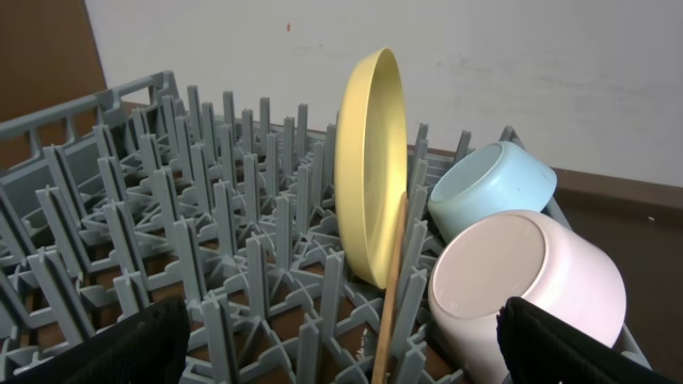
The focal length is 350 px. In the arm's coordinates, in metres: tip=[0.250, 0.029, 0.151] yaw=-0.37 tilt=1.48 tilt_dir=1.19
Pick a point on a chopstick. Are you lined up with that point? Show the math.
Chopstick: at (388, 299)
Spot straight below the gripper: below the image
Error right in the image ≈ 0.045 m
Error up in the image ≈ 0.108 m
Image right, in the arm's axes = (cos(yaw), sin(yaw)) = (cos(-0.37), sin(-0.37)) = (0.932, -0.362)
Image up, in the arm's axes = (-sin(yaw), cos(yaw)) = (0.362, 0.932)
Move = error right × image right + error up × image up = 0.045 × (0.932, -0.362) + 0.108 × (0.362, 0.932) = (0.081, 0.084) m
Goal = tip + move = (0.250, 0.029) + (0.081, 0.084) = (0.331, 0.113) m
Distance to move = √(0.081² + 0.084²) = 0.117 m
Lined up (within 0.02 m)? 0.117 ≥ 0.02, so no
